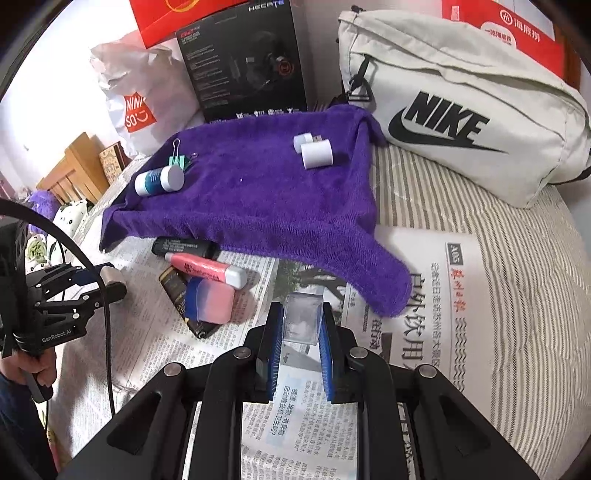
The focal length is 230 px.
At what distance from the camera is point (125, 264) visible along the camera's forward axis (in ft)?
0.70

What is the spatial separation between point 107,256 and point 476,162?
47.5cm

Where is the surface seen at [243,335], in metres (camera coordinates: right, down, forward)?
(-0.041, 0.061, 0.153)

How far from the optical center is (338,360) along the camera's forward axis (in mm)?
73

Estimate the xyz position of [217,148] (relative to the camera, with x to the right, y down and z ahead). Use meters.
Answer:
(-0.130, -0.161, 0.316)

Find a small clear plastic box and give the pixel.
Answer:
[302,320]

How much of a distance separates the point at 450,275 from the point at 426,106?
0.18 metres

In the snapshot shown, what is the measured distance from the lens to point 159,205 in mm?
260

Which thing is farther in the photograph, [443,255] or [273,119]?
[273,119]

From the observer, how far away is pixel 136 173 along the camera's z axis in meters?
0.27

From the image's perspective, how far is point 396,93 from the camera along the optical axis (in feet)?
0.63

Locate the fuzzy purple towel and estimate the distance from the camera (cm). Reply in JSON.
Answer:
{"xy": [266, 199], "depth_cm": 22.3}

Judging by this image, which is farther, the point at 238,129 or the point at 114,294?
the point at 238,129

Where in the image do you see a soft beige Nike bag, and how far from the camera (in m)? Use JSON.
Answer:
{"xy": [461, 110], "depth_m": 0.153}

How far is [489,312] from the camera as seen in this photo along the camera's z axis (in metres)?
0.12

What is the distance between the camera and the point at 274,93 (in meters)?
0.31

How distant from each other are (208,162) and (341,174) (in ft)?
0.64

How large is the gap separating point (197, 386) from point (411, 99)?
291 mm

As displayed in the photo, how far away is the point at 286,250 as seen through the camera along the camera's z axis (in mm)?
173

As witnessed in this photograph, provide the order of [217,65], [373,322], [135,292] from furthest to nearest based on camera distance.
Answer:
[217,65] → [135,292] → [373,322]
